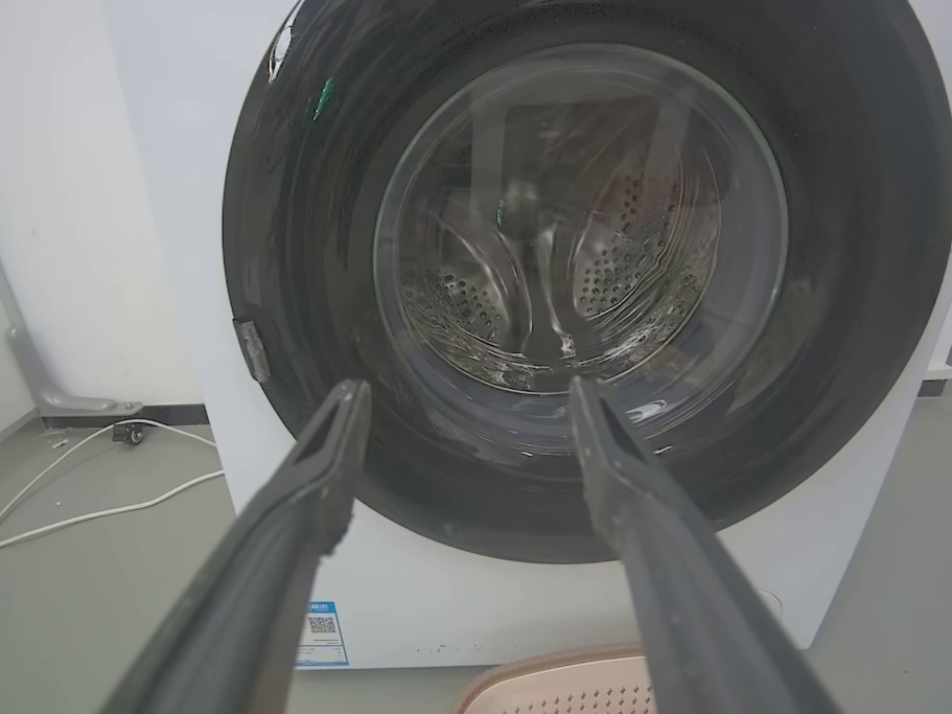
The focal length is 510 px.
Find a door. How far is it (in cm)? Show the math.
Pixel: (860, 261)
Edges: (226, 282), (941, 282)
Apparent size = 941 - 226 = 715 px
Real size ≈ 49.7 cm
Distance from the camera = focal length × real size / apparent size = 510 × 49.7 / 715 = 35.5 cm
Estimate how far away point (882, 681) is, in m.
0.579
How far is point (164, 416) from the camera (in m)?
1.118
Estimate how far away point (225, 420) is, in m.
0.434
